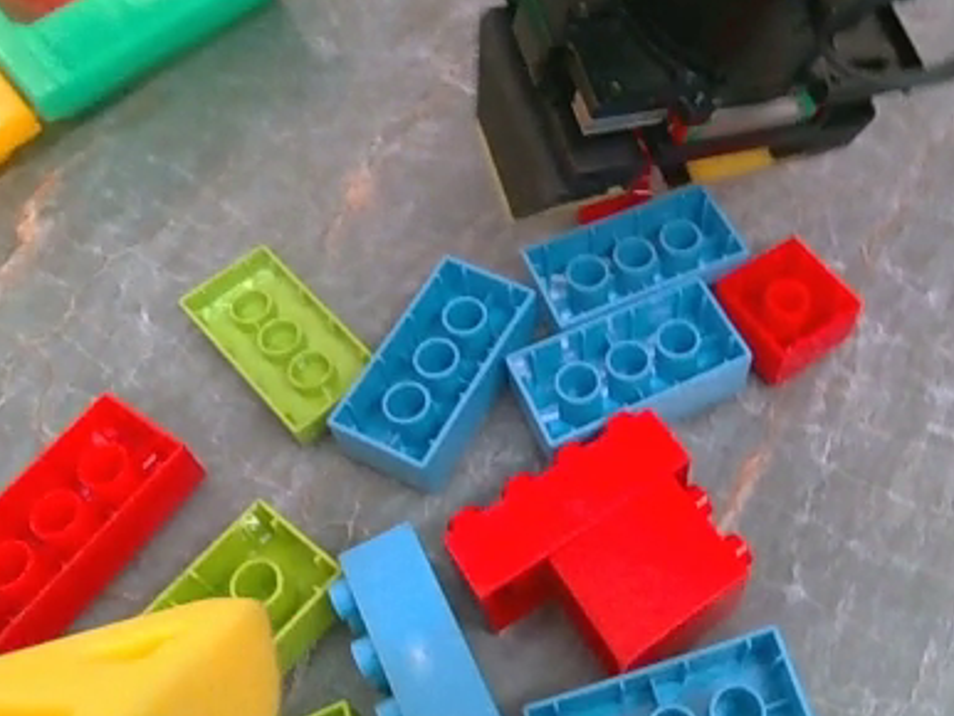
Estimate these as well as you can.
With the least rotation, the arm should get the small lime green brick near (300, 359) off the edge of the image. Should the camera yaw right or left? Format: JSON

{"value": "right"}

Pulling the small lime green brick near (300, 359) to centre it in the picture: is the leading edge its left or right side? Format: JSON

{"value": "right"}

